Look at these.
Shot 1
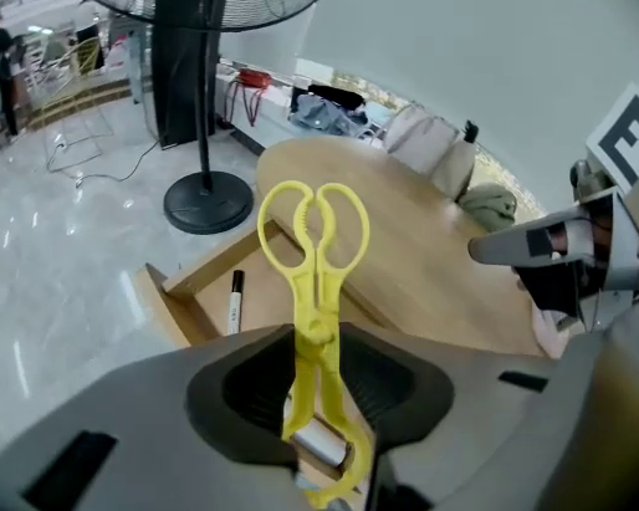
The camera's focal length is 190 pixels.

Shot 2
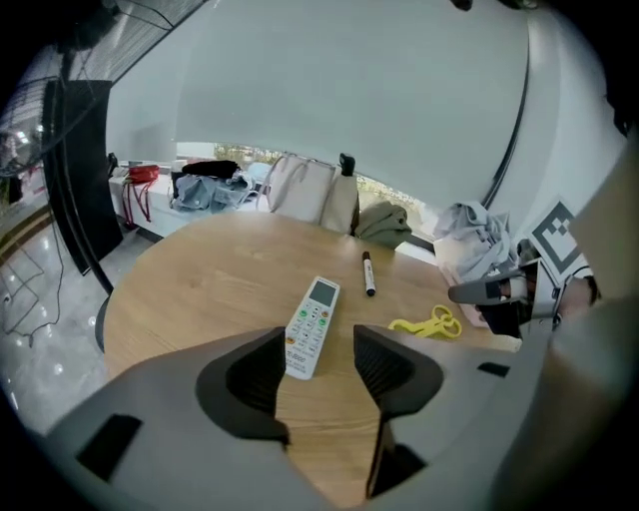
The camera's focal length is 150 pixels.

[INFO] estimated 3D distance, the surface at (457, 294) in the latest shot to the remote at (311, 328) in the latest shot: 20.1 cm
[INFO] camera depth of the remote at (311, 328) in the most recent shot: 16.4 cm
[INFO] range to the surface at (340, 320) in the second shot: 21.2 cm
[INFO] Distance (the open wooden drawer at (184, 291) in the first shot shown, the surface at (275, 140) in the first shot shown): 95.9 cm
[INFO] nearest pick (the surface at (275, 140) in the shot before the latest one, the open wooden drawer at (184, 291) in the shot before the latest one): The open wooden drawer at (184, 291) in the shot before the latest one
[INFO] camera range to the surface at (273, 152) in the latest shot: 57.7 cm
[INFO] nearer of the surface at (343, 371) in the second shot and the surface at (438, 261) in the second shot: The surface at (343, 371) in the second shot
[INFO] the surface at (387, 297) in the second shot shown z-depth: 28.1 cm
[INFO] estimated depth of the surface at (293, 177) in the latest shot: 45.1 cm
